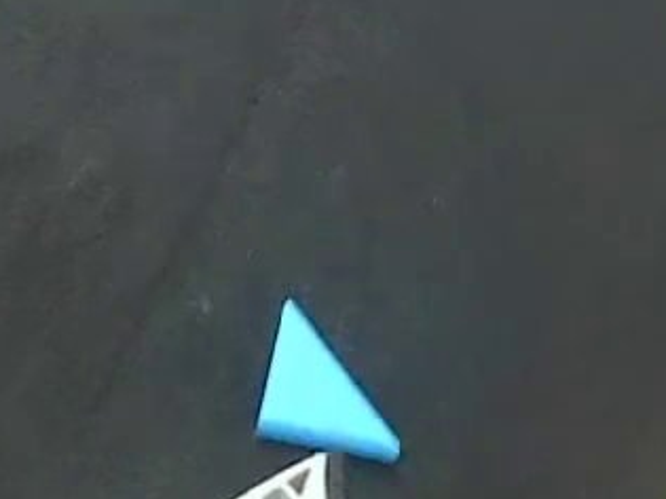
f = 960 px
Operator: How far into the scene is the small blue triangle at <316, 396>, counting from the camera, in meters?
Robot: 0.221 m
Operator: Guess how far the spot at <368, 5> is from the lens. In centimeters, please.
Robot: 29.6 cm
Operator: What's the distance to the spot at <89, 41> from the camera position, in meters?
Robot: 0.271 m
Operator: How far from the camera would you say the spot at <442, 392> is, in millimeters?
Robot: 234 mm
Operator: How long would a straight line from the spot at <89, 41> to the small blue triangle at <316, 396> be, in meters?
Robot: 0.120 m
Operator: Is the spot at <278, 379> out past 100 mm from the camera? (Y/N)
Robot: Y
